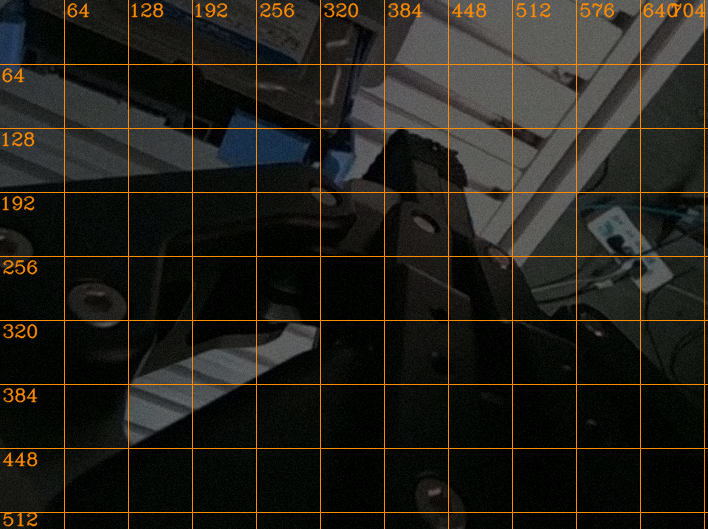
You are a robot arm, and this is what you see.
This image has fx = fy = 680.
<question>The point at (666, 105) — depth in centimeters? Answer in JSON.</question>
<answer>{"answer_cm": 121.7}</answer>
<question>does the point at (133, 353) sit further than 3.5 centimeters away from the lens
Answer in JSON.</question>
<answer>{"answer": true}</answer>
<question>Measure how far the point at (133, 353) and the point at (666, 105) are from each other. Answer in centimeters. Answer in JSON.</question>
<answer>{"answer_cm": 133.2}</answer>
